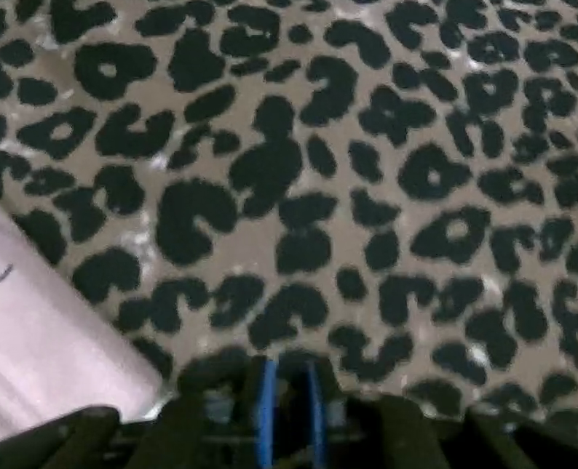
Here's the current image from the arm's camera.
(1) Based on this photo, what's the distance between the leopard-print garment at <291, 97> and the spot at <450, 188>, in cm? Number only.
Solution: 6.6
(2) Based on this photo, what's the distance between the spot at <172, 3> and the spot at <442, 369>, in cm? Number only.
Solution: 17.0
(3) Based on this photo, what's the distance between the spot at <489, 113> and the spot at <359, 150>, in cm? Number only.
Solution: 6.3
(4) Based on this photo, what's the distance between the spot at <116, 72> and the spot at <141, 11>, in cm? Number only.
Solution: 2.7
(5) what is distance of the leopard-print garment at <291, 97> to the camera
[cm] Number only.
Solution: 18.3
